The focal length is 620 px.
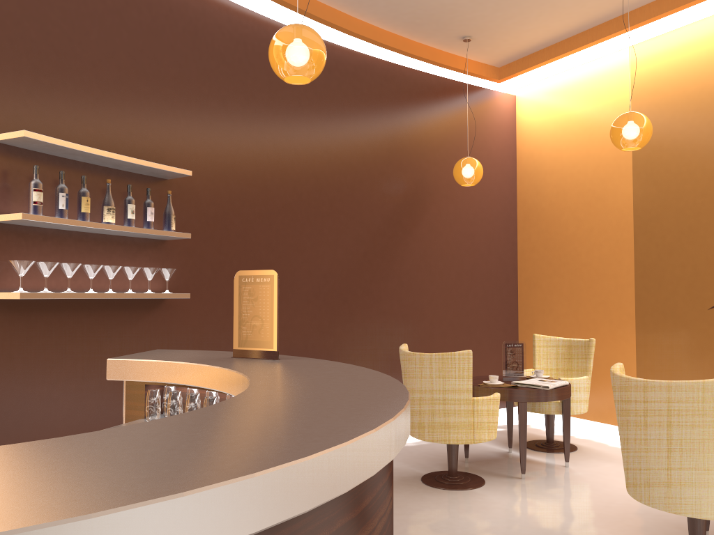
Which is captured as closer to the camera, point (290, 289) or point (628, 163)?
point (290, 289)

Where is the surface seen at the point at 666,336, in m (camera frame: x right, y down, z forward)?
(2.88, 0.65, 5.75)

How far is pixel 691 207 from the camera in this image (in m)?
5.58

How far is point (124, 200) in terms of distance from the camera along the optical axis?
13.3 ft

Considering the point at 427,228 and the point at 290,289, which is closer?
the point at 290,289

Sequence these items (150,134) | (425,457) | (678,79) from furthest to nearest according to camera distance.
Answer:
(678,79), (425,457), (150,134)

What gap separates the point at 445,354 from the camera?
4.32 m

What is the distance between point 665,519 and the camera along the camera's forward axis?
152 inches

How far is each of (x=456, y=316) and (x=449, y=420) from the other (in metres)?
2.53

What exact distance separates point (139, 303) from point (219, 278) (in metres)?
0.75

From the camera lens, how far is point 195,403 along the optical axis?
265 centimetres

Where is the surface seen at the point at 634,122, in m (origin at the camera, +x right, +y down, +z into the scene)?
(2.03, -1.06, 4.53)

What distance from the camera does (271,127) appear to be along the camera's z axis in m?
5.34

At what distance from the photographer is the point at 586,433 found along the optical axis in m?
6.27

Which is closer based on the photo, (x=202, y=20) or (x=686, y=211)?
(x=202, y=20)

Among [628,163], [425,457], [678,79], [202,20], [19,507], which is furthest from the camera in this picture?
[628,163]

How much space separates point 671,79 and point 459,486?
13.8 ft

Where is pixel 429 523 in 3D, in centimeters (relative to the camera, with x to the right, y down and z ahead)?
(45, 157, 379)

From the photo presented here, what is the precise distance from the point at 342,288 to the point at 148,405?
321 cm

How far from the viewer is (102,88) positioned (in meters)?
4.06

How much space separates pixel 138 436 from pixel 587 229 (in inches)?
237

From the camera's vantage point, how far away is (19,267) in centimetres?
337

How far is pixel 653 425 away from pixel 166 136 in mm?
3645
